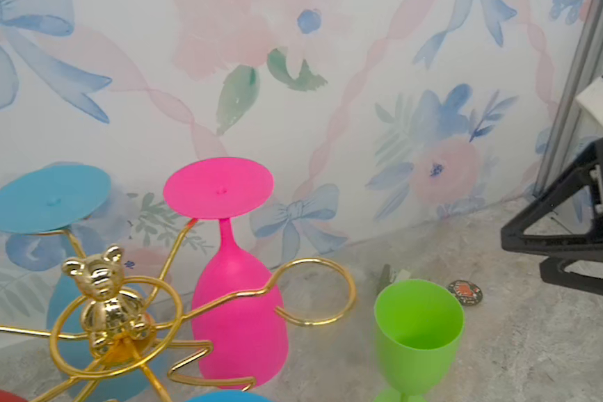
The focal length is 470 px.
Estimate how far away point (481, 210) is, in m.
0.854
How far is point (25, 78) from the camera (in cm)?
47.7
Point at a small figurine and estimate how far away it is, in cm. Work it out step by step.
Pixel: (116, 320)
Edge pixels: (91, 256), (122, 339)
Size in the image = sqrt((122 - 91)^2 + (339 - 256)^2) = 89 px
Actual size: about 4.6 cm
Distance = focal length * actual size / size in the image = 470 * 4.6 / 89 = 24.3 cm
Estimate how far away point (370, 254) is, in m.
0.751
